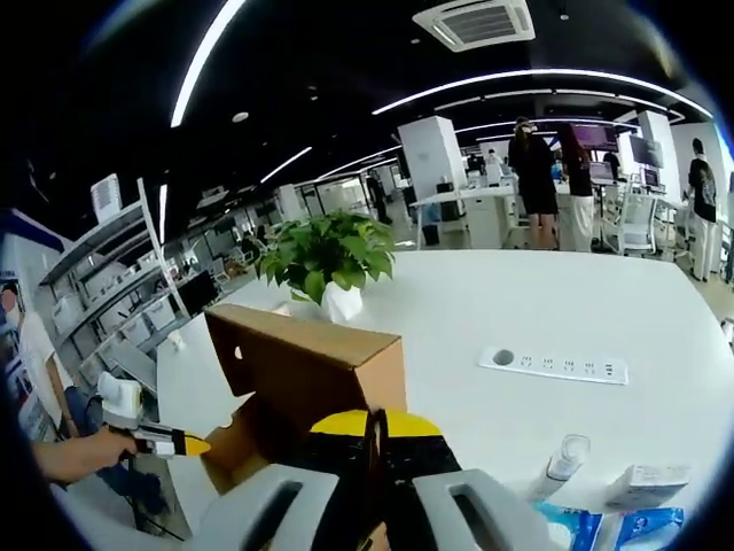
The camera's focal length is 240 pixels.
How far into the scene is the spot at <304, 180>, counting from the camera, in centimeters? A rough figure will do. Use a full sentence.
The spot at <304, 180> has a depth from the camera of 562 cm.

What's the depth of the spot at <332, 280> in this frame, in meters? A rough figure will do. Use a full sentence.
The spot at <332, 280> has a depth from the camera of 0.60 m.

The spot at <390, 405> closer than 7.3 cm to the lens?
no

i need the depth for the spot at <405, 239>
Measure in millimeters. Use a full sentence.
The depth of the spot at <405, 239> is 4682 mm.

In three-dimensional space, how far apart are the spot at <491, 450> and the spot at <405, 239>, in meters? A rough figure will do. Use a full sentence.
The spot at <405, 239> lies at a distance from the spot at <491, 450> of about 4.65 m.

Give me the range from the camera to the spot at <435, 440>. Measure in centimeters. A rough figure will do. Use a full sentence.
The spot at <435, 440> appears at a camera distance of 8 cm.

